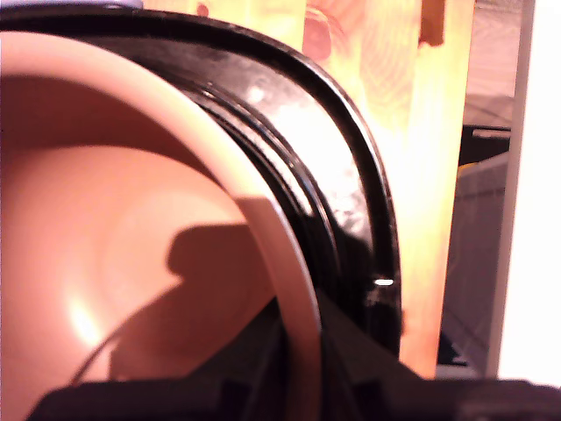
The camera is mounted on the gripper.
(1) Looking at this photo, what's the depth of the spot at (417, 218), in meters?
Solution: About 0.304 meters.
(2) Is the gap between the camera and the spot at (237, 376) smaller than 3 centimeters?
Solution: No.
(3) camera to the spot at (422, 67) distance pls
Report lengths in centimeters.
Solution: About 30.3 centimeters.
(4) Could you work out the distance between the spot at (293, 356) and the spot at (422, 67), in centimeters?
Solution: About 26.7 centimeters.
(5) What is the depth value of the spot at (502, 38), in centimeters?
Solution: About 103.8 centimeters.
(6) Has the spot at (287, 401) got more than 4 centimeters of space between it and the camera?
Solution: Yes.
